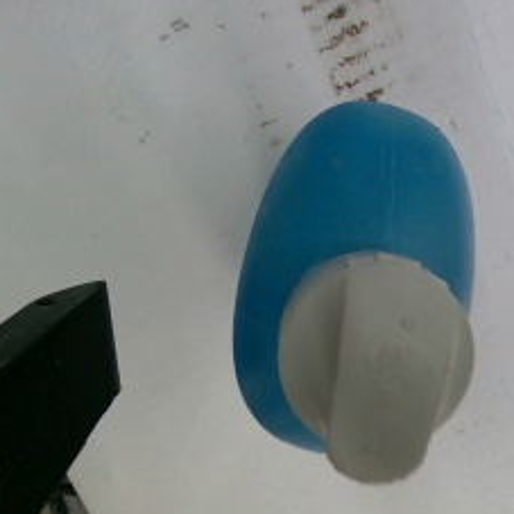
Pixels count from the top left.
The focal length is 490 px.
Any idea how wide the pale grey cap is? 0.031 m
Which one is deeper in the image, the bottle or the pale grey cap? the bottle
